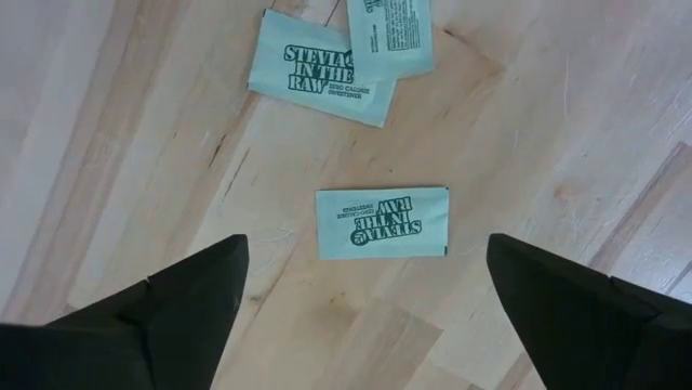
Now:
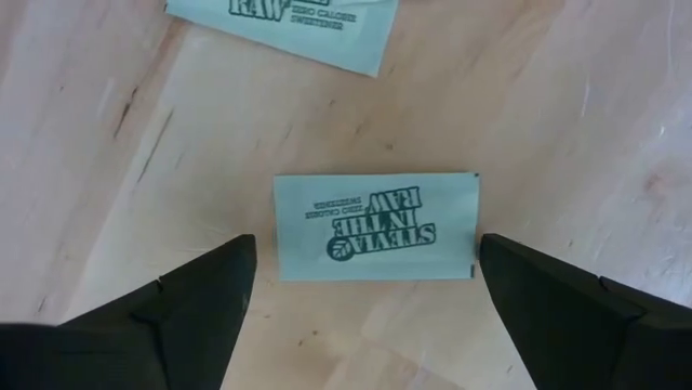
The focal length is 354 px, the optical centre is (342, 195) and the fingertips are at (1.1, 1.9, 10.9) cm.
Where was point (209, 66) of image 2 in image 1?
[273, 121]
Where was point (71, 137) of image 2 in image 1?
[180, 167]
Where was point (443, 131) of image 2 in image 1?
[426, 161]
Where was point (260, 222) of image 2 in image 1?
[306, 221]
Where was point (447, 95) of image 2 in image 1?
[428, 138]
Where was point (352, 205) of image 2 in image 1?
[367, 209]
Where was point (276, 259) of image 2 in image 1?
[317, 245]
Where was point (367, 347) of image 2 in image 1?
[376, 302]
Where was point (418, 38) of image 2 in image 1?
[409, 103]
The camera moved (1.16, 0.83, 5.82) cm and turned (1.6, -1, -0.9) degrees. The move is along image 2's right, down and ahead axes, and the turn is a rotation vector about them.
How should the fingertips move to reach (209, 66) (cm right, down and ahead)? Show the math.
In image 1: (273, 121)
Lens distortion: small
With the camera's turn undone = (273, 121) rotated by (-1.6, 1, 0.9) degrees = (281, 130)
Disparity in x = 281 - 209 = 72 px
Pixels from centre = 281 - 342 = -61 px
Depth = (focal length * move right - pixels from centre * move ahead) / disparity = (354 * 1.16 - (-61) * 5.82) / 72 = (410.64 - (-355.02)) / 72 = 765.66 / 72 = 10.6 cm
Right of the camera = (x - centre x) * depth / focal length = (209 - 342) * 10.6 / 354 = -4.0 cm
Down from the camera = (y - centre y) * depth / focal length = (66 - 195) * 10.6 / 354 = -3.9 cm
Offset = (right, down, depth) - fingertips = (-4.0, -3.9, 10.6) - (1.1, 1.9, 10.9) = (-5.1, -5.8, -0.3) cm
Is that point where the fingertips would close? no
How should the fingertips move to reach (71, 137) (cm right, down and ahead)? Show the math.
In image 1: (180, 167)
Lens distortion: small
With the camera's turn undone = (180, 167) rotated by (-1.6, 1, 0.9) degrees = (188, 175)
Disparity in x = 188 - 71 = 117 px
Pixels from centre = 188 - 342 = -154 px
Depth = (focal length * move right - pixels from centre * move ahead) / disparity = (354 * 1.16 - (-154) * 5.82) / 117 = (410.64 - (-896.28)) / 117 = 1306.92 / 117 = 11.2 cm
Right of the camera = (x - centre x) * depth / focal length = (71 - 342) * 11.2 / 354 = -8.6 cm
Down from the camera = (y - centre y) * depth / focal length = (137 - 195) * 11.2 / 354 = -1.8 cm
Offset = (right, down, depth) - fingertips = (-8.6, -1.8, 11.2) - (1.1, 1.9, 10.9) = (-9.7, -3.7, 0.3) cm
Is that point where the fingertips would close? no
